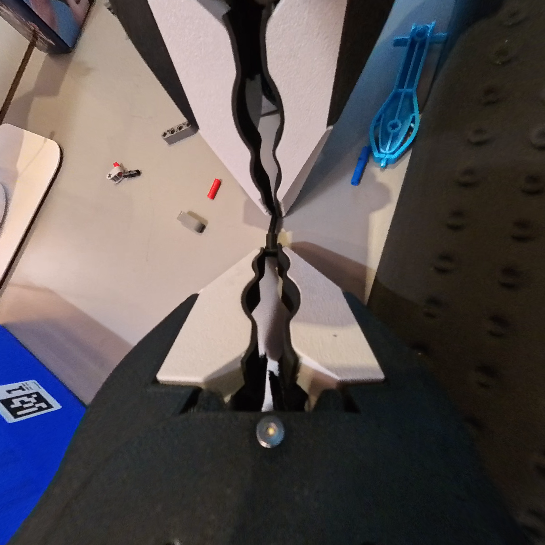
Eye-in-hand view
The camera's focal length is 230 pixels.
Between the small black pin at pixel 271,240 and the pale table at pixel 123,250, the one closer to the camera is the small black pin.
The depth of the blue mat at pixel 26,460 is 0.126 m.
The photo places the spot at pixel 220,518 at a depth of 0.038 m.
